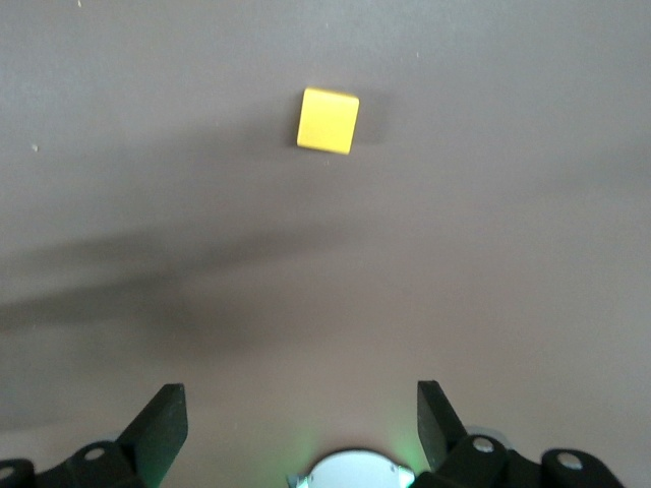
**Question:** How far is the block beyond where the jaws currently end, along the gripper axis, in inches? Digits only.
**Answer:** 9

**Question:** left or right of the gripper, the block?
**Answer:** right

**Question:** Vertical offset of the block w.r.t. gripper axis, gripper frame. (Unit: inches) Digits only. Use signs: + is down.
**Answer:** -6

